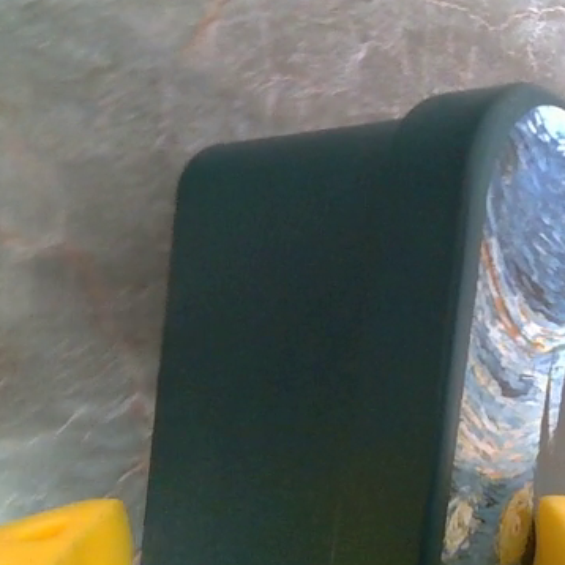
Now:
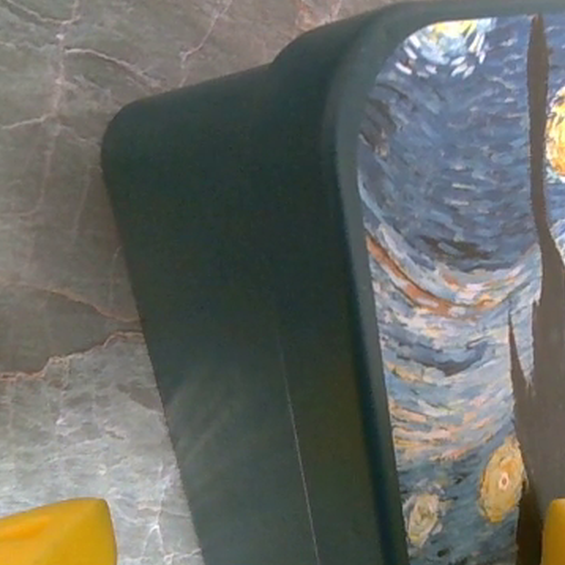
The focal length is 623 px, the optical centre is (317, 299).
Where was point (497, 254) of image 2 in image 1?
moved
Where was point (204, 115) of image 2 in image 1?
moved
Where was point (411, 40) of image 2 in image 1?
moved
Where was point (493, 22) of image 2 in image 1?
moved
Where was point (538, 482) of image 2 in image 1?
moved
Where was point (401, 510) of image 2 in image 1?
moved
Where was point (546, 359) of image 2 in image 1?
moved
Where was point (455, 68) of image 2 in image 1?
moved
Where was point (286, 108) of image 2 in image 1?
moved
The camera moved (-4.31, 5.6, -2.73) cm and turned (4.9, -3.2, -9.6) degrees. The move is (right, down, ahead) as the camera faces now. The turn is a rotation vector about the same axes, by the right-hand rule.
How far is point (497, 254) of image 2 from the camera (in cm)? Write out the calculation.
Same point in image 1: it moved, so can't triangulate
Estimated depth ≈ 7.4 cm
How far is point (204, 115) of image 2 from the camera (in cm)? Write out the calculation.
Same point in image 1: it moved, so can't triangulate
Estimated depth ≈ 8.0 cm
